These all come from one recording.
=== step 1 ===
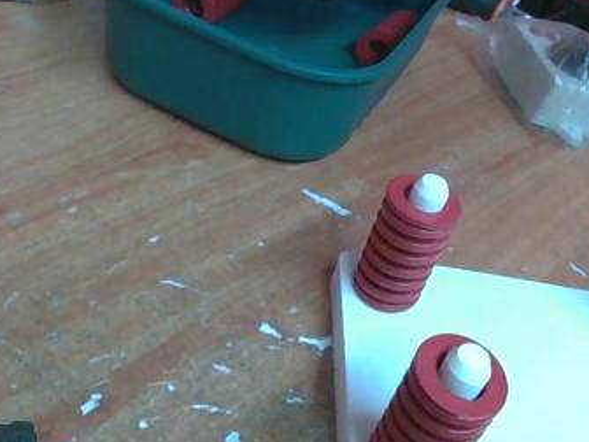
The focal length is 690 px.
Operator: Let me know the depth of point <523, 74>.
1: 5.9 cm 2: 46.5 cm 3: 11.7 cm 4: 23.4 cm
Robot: 2
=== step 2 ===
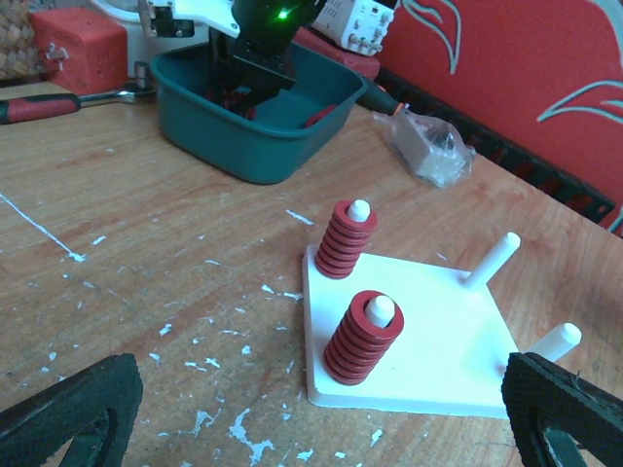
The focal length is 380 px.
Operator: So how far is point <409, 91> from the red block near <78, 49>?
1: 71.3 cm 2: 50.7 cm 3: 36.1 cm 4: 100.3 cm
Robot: 2
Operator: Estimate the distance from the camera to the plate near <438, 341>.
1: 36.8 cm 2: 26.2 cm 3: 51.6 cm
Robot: 2
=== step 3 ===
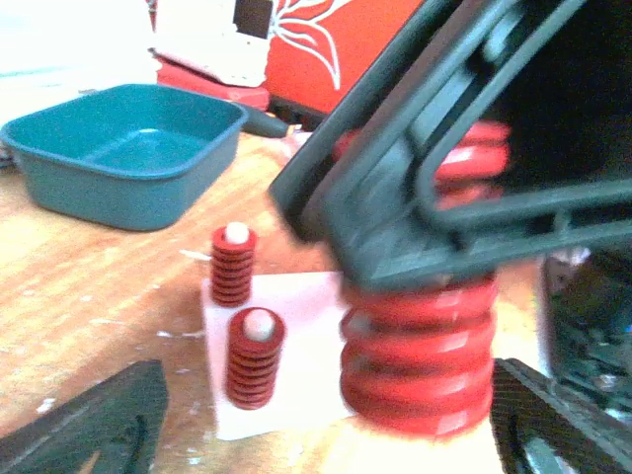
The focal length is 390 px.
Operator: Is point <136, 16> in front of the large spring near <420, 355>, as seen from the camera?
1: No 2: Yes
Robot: 1
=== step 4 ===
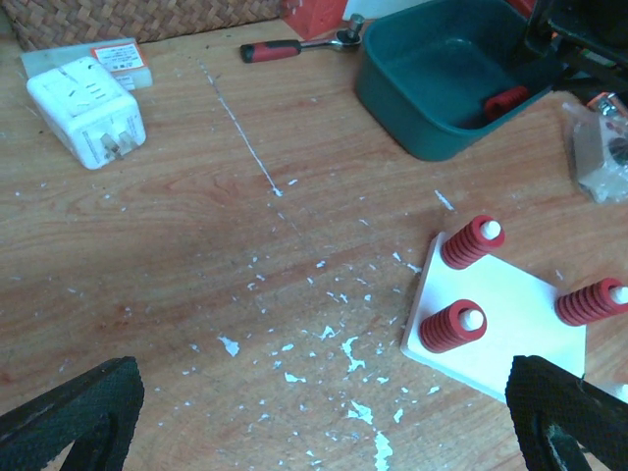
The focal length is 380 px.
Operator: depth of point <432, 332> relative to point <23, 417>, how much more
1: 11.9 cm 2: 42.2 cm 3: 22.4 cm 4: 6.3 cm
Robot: 3
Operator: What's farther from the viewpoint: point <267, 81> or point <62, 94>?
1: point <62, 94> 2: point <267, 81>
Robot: 2
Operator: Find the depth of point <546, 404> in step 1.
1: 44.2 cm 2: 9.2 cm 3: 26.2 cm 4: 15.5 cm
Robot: 3
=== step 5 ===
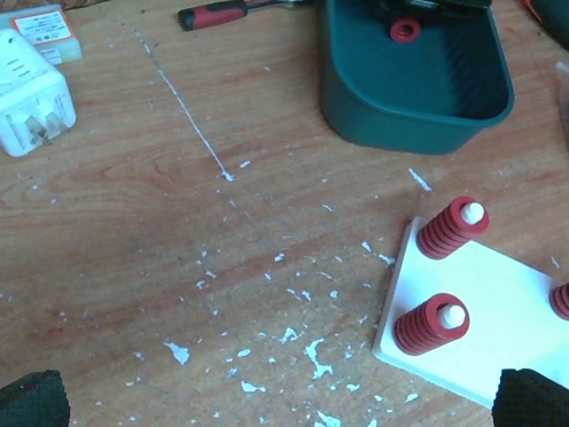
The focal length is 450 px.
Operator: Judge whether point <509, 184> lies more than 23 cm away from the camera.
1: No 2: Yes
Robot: 2
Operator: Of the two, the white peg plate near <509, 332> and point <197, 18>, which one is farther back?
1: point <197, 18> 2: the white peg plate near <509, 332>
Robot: 1
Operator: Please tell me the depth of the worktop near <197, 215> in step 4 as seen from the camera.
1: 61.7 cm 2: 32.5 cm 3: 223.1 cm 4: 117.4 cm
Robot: 2
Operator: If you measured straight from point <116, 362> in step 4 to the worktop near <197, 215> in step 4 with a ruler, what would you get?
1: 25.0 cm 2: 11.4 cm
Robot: 1
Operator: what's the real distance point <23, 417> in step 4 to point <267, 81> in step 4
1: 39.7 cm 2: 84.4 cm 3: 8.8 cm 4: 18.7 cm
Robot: 1
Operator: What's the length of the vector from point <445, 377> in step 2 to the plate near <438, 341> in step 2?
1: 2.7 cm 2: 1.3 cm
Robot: 1
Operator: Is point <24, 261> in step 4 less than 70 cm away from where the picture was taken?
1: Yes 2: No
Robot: 1
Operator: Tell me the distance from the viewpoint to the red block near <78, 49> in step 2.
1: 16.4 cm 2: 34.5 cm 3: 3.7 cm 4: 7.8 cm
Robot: 2
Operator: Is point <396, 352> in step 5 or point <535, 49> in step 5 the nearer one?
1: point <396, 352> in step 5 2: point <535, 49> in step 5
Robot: 1
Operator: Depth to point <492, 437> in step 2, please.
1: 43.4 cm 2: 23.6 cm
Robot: 2
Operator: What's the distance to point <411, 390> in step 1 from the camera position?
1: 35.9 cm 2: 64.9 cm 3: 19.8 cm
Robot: 3
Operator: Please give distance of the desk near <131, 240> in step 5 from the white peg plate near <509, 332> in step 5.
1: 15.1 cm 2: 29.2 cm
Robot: 2
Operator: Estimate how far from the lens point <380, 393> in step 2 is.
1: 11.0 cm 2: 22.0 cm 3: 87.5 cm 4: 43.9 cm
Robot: 2
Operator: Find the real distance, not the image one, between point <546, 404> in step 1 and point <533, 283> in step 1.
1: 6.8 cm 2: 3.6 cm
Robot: 1
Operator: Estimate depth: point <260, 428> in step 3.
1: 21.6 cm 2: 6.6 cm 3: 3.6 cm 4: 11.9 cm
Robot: 1
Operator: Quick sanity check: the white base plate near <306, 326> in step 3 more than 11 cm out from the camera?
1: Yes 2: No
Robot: 1
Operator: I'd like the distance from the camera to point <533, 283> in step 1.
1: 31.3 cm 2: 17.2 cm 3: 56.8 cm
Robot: 1
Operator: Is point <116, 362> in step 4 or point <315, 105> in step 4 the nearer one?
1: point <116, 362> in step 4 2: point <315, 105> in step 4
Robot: 1
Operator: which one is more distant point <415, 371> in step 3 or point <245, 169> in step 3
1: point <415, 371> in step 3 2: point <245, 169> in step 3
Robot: 2
